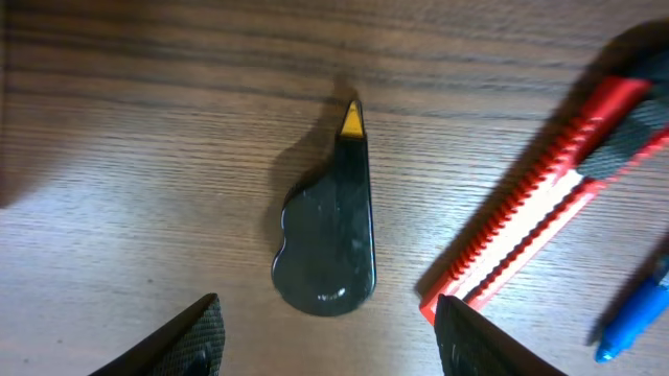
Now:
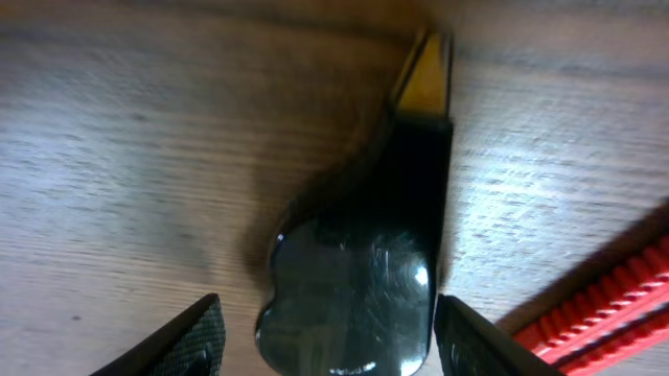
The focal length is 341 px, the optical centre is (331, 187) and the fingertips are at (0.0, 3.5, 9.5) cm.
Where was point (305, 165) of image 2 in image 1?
[300, 168]
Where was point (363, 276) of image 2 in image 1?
[332, 229]
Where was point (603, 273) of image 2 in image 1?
[481, 225]
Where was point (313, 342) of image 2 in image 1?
[306, 274]
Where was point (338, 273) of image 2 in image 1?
[318, 227]
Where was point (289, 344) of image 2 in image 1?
[292, 275]
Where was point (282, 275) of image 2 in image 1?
[288, 229]
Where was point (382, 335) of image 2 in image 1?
[346, 268]
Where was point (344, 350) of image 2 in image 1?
[324, 279]
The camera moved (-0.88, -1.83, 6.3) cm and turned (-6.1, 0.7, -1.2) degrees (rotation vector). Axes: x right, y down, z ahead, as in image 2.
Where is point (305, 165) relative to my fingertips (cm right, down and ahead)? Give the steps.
Match in image 1: (300, 168)
Lens distortion: small
With the camera's turn undone = (300, 168) rotated by (6.1, -0.7, 1.2) degrees = (296, 130)
Disparity in y = 130 - 165 = -35 px
Pixels from centre = 130 - 187 = -57 px
Depth = (focal length * move down - pixels from centre * move ahead) / disparity = (341 * (-1.83) - (-57) * 6.3) / (-35) = (-624.03 - (-359.1)) / (-35) = -264.93 / (-35) = 7.6 cm
Right of the camera = (x - centre x) * depth / focal length = (305 - 331) * 7.6 / 341 = -0.6 cm
Down from the camera = (y - centre y) * depth / focal length = (165 - 187) * 7.6 / 341 = -0.5 cm
Offset = (right, down, depth) - fingertips = (-0.6, -0.5, 7.6) - (0.0, 3.5, 9.5) = (-0.6, -4.0, -1.9) cm
Between the fingers? no
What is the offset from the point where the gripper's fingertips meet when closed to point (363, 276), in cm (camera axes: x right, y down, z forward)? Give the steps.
Match in image 1: (332, 229)
Lens distortion: small
With the camera's turn undone = (332, 229) rotated by (6.1, -0.7, 1.2) degrees = (327, 192)
Disparity in y = 192 - 276 = -84 px
Pixels from centre = 192 - 187 = 5 px
Depth = (focal length * move down - pixels from centre * move ahead) / disparity = (341 * (-1.83) - 5 * 6.3) / (-84) = (-624.03 - 31.5) / (-84) = -655.53 / (-84) = 7.8 cm
Right of the camera = (x - centre x) * depth / focal length = (363 - 331) * 7.8 / 341 = 0.7 cm
Down from the camera = (y - centre y) * depth / focal length = (276 - 187) * 7.8 / 341 = 2.0 cm
Offset = (right, down, depth) - fingertips = (0.7, 2.0, 7.8) - (0.0, 3.5, 9.5) = (0.7, -1.5, -1.7) cm
Between the fingers? no
